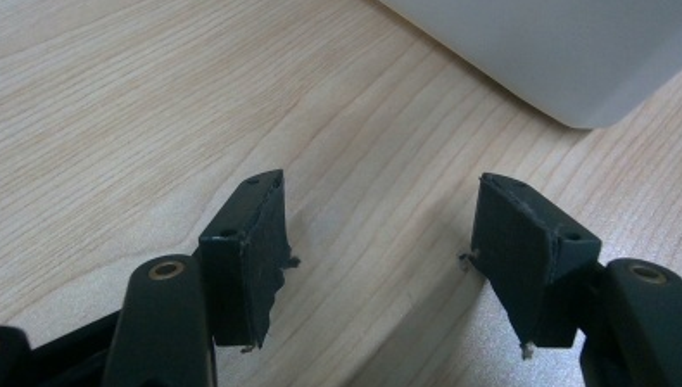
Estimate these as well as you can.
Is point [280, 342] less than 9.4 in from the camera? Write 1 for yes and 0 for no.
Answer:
1
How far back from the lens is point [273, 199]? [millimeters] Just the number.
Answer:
83
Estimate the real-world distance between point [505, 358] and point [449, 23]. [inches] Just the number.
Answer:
4.1
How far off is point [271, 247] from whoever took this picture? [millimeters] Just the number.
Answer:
80
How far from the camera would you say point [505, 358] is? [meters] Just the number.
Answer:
0.095
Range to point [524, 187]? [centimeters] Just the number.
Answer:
8.4
